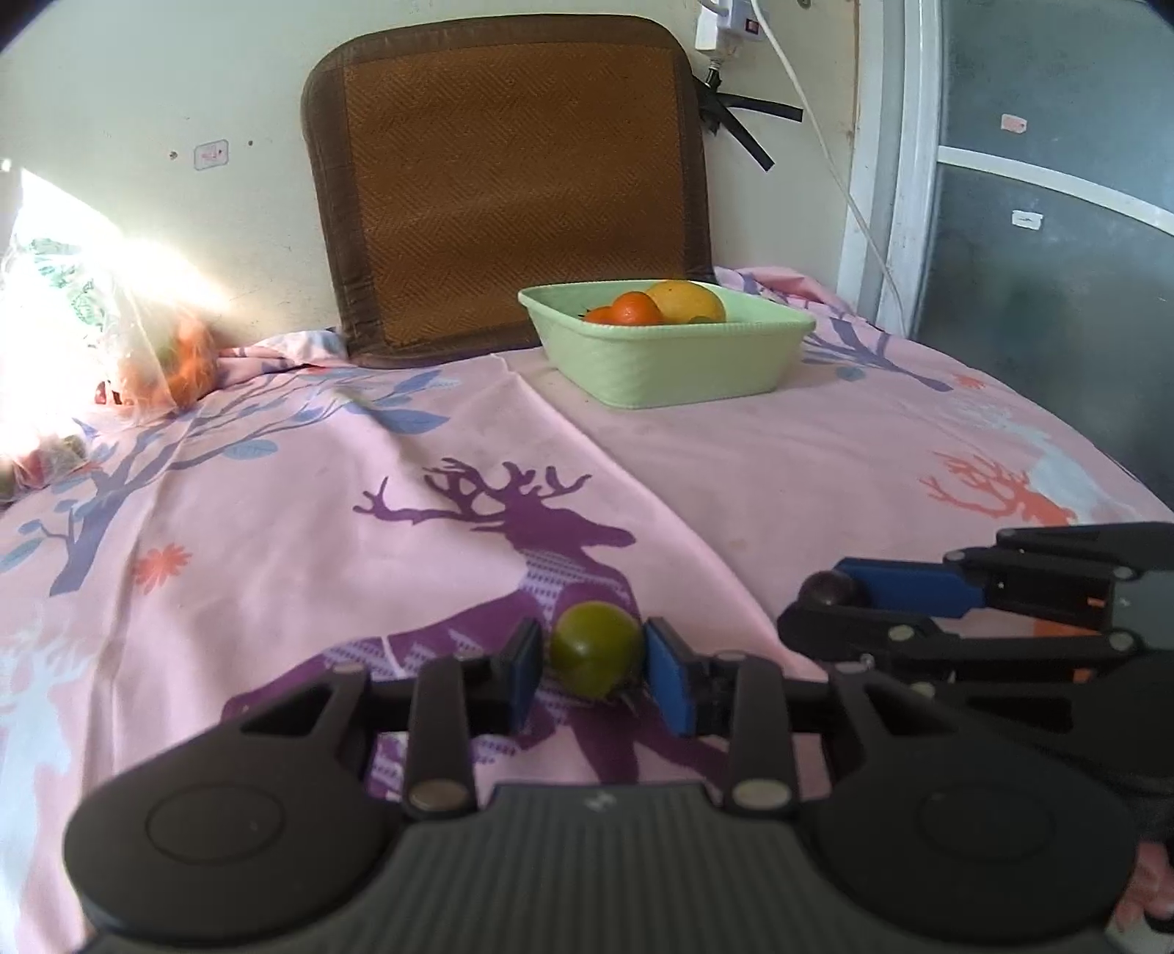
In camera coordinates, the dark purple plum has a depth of seven inches.
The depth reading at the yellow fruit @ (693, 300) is fourteen inches.
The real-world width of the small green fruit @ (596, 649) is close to one inch.
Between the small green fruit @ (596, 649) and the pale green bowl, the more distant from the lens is the pale green bowl.
